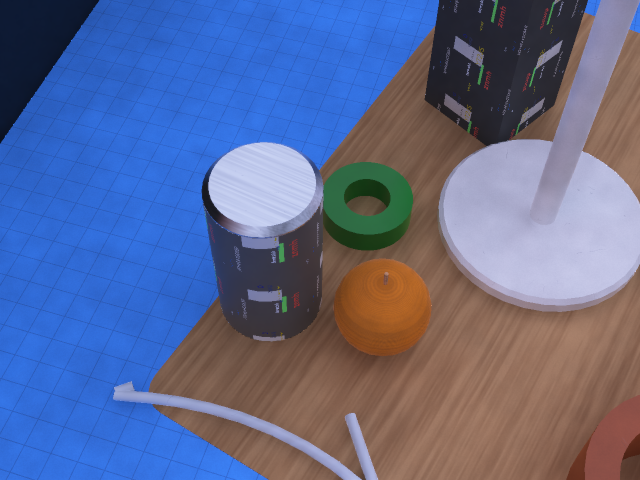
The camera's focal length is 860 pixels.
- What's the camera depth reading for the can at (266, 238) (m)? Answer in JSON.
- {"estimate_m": 0.451}
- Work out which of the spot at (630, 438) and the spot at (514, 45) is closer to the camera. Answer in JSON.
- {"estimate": "spot at (630, 438)"}
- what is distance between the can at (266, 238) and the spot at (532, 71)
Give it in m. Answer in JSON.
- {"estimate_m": 0.253}
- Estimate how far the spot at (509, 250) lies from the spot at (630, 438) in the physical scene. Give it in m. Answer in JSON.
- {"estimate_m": 0.154}
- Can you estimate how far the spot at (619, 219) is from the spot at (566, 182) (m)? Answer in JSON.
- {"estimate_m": 0.065}
